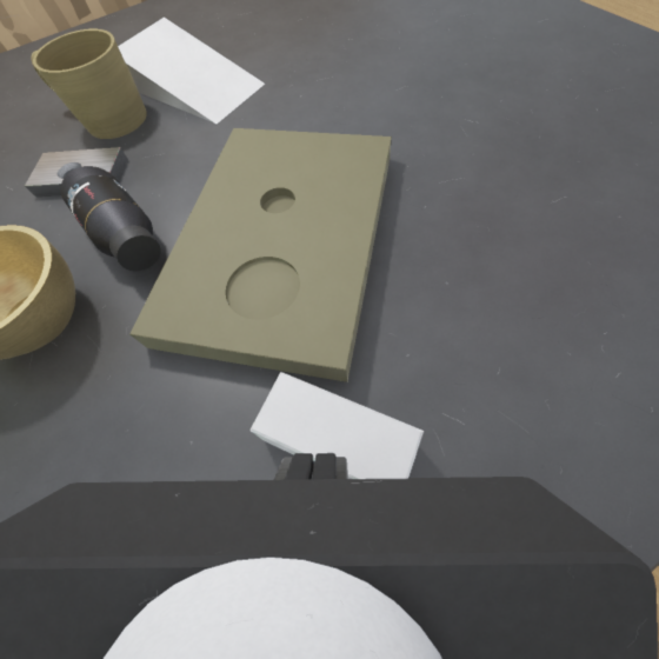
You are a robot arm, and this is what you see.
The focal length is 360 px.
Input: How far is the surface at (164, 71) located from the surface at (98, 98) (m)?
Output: approx. 0.08 m
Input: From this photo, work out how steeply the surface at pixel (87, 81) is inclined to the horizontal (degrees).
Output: approx. 87 degrees
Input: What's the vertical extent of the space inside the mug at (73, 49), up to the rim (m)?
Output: approx. 0.06 m
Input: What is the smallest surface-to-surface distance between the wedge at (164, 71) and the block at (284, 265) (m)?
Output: approx. 0.05 m
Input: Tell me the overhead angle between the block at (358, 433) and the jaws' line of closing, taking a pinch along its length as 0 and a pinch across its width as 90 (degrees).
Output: approx. 25 degrees
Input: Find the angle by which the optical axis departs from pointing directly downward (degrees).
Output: approx. 28 degrees
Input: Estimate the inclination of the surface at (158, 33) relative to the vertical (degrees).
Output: approx. 75 degrees
